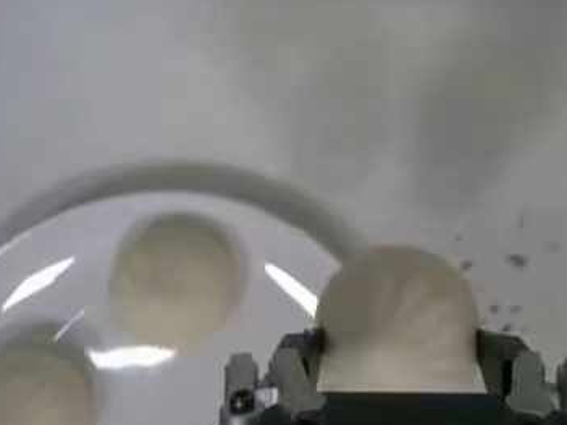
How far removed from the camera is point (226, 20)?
39.4cm

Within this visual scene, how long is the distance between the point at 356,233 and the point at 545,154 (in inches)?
6.54

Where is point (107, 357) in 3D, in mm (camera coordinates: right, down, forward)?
(-114, 96, 373)

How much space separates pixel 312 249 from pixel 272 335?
0.068 metres

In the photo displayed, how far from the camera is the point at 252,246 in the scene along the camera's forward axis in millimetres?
367

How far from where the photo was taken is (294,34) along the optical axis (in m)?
0.395

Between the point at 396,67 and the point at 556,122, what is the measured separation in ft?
0.452

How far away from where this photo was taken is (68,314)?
1.210ft

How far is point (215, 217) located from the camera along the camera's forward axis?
1.195ft

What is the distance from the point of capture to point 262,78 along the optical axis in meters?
0.392

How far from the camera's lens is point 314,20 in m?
0.396

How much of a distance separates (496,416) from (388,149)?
0.872 feet

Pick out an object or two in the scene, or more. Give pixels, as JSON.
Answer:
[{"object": "held baozi", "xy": [399, 319]}]

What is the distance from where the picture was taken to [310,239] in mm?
359

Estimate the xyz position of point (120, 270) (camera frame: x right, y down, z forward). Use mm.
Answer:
(-98, 36, 346)

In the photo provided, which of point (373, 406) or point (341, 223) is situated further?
point (341, 223)

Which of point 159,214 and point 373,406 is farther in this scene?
point 159,214
